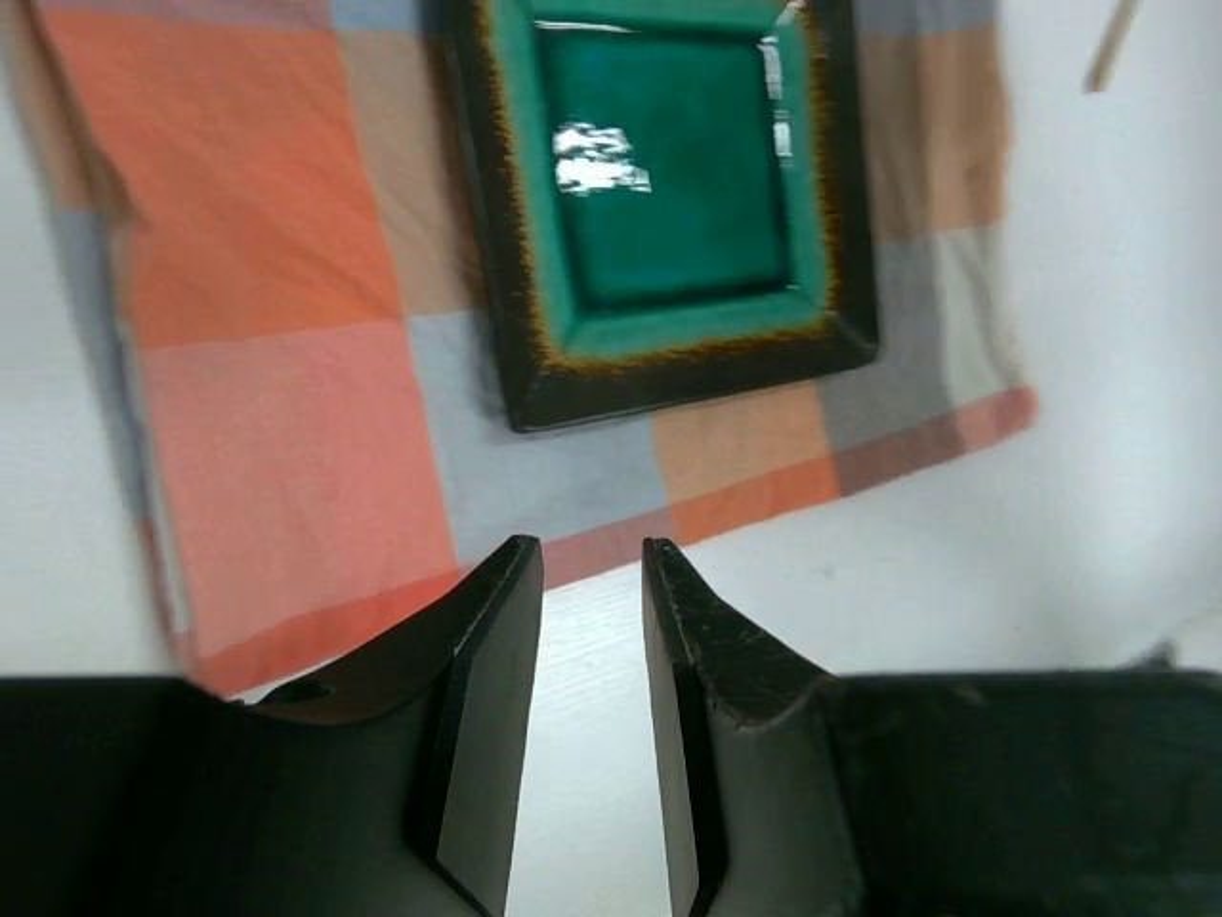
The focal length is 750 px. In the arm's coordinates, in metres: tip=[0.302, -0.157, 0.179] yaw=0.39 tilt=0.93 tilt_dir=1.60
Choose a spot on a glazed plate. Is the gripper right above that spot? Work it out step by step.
Glazed plate: at (669, 167)
Going straight down, the gripper lands at: (425, 497)
Offset right in the picture ≈ 0.108 m
Offset up in the picture ≈ 0.145 m
Picture right, in the arm's axes = (cos(yaw), sin(yaw)) = (cos(0.39), sin(0.39)) = (0.925, 0.380)
Picture up, in the arm's axes = (-sin(yaw), cos(yaw)) = (-0.380, 0.925)
Move = offset right * picture right + offset up * picture up = 0.108 * (0.925, 0.380) + 0.145 * (-0.380, 0.925) = (0.045, 0.175) m
Target = tip + move = (0.302, -0.157) + (0.045, 0.175) = (0.347, 0.018) m
Length of the move = sqrt(0.045^2 + 0.175^2) = 0.181 m
Lined up (within 0.02 m)? 0.181 >= 0.02, so no
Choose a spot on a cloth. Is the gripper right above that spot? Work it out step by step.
Cloth: at (252, 157)
Going straight down, the gripper lands at: (425, 497)
Offset right in the picture ≈ -0.061 m
Offset up in the picture ≈ 0.120 m
Picture right, in the arm's axes = (cos(yaw), sin(yaw)) = (cos(0.39), sin(0.39)) = (0.925, 0.380)
Picture up, in the arm's axes = (-sin(yaw), cos(yaw)) = (-0.380, 0.925)
Move = offset right * picture right + offset up * picture up = -0.061 * (0.925, 0.380) + 0.120 * (-0.380, 0.925) = (-0.102, 0.088) m
Target = tip + move = (0.302, -0.157) + (-0.102, 0.088) = (0.200, -0.069) m
Length of the move = sqrt((-0.102)^2 + 0.088^2) = 0.135 m
Lined up (within 0.02 m)? 0.135 >= 0.02, so no
